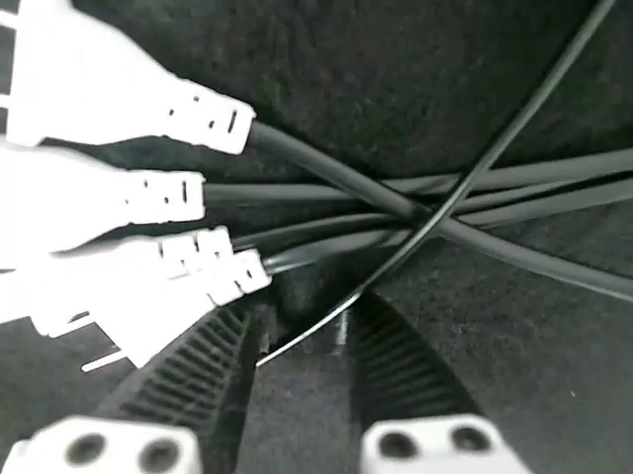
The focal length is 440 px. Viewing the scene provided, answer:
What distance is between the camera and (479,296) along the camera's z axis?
119 millimetres

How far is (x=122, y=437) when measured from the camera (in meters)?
0.074

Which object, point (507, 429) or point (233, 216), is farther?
point (507, 429)

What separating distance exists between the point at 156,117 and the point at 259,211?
0.029 metres

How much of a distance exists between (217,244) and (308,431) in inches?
3.17

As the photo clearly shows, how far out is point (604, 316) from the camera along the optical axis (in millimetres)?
129

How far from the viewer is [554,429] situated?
0.527 ft

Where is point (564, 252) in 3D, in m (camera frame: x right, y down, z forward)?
(0.060, 0.004, 0.113)

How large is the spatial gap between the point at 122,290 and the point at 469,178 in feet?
0.250

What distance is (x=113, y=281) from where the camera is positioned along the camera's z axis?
9.1cm

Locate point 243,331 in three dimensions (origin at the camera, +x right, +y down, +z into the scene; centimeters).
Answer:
(-2.0, 2.2, 10.5)

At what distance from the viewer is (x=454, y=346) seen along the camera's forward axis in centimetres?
12.9

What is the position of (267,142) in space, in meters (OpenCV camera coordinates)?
(-0.011, -0.018, 0.084)

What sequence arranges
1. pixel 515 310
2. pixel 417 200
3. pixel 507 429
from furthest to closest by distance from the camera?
pixel 507 429 > pixel 515 310 > pixel 417 200

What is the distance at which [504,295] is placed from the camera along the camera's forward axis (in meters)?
0.119

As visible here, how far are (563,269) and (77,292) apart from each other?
10.2cm

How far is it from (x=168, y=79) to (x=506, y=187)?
7.1 centimetres

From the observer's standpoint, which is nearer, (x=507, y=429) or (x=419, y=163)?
(x=419, y=163)

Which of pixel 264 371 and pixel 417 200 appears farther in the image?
pixel 264 371

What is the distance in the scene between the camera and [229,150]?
83mm

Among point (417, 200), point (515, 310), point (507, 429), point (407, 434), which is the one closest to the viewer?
point (407, 434)

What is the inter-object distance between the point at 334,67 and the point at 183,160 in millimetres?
34

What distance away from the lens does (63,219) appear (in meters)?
0.081
